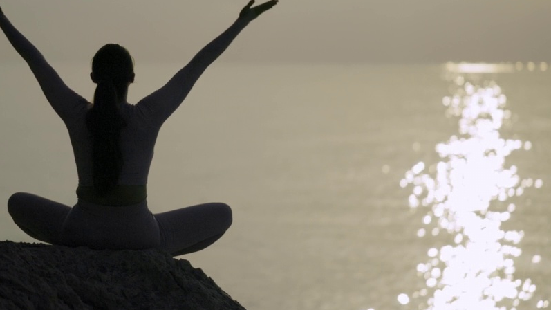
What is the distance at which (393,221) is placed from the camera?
58.7 meters

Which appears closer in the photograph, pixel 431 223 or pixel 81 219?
pixel 81 219

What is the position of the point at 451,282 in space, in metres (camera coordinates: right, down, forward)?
(8.88, 6.47, 43.30)

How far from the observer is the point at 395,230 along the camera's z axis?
55579mm

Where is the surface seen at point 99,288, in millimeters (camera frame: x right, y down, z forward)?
(-1093, 834, 5155)

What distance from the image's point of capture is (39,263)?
5114mm

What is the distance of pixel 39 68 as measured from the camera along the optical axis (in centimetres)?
542

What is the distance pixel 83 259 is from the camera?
18.0ft

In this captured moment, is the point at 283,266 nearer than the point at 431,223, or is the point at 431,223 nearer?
the point at 283,266

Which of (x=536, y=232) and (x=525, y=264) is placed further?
(x=536, y=232)

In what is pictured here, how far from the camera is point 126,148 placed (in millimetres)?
5471

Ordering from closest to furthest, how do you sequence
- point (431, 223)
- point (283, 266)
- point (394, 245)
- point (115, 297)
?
1. point (115, 297)
2. point (283, 266)
3. point (394, 245)
4. point (431, 223)

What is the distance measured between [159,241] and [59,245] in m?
0.69

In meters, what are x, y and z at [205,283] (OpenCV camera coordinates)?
(-0.48, 0.89, 5.78)

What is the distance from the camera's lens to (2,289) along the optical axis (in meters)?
4.58

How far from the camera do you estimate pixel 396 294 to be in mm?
39741

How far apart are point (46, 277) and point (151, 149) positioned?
1163mm

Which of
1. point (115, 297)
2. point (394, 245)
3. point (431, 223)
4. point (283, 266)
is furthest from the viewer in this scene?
point (431, 223)

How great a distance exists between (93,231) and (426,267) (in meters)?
41.7

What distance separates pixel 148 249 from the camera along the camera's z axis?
18.8 ft

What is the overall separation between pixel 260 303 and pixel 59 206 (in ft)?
99.3

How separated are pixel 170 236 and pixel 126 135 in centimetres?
91

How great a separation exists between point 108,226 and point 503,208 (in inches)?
2548
